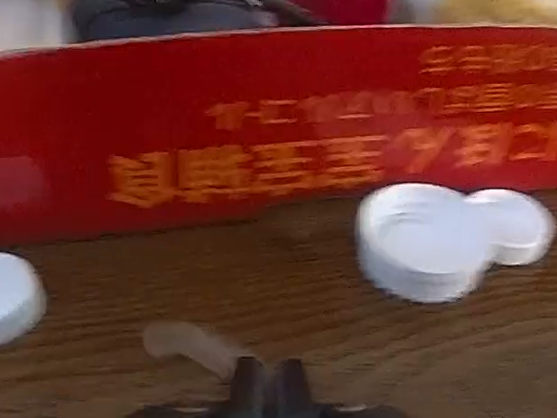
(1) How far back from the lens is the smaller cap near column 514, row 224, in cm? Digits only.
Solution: 21
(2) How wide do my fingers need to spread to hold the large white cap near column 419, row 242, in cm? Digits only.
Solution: 4
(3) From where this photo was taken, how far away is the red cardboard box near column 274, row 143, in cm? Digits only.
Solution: 20
